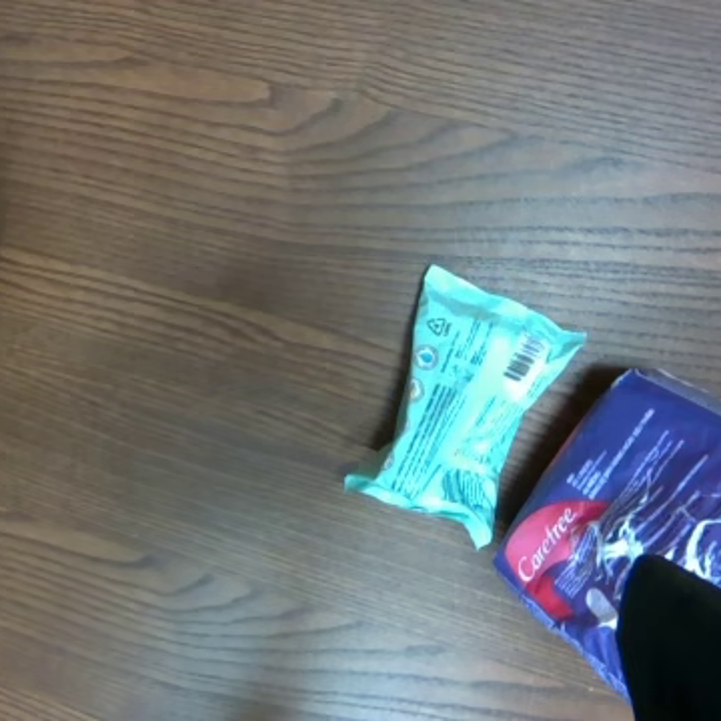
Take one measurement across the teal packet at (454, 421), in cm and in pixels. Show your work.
Physical size: about 12.1 cm
Edge pixels: (415, 509), (509, 299)
Apparent size = sqrt((509 - 415)^2 + (509 - 299)^2) = 230 px
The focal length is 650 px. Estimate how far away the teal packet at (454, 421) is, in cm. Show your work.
Depth = focal length * physical size / apparent size = 650 * 12.1 / 230 = 34.2 cm
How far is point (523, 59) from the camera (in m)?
0.333
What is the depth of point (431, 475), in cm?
32.9
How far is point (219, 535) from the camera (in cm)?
39.2
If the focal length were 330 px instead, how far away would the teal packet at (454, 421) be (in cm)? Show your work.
Depth = focal length * physical size / apparent size = 330 * 12.1 / 230 = 17.4 cm
